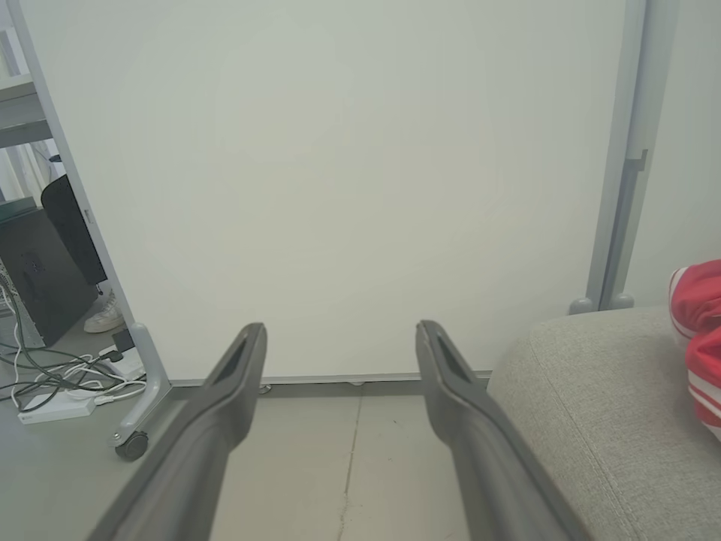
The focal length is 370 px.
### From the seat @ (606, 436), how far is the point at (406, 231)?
approx. 44.4 cm

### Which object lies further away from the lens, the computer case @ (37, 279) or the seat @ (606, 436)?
the computer case

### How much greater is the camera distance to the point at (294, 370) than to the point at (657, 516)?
approx. 57.6 cm

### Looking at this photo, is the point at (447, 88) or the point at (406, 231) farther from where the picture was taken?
the point at (406, 231)

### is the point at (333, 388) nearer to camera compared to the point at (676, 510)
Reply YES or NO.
NO

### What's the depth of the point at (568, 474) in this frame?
approx. 29.2 cm

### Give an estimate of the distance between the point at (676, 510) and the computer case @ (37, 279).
approx. 160.8 cm

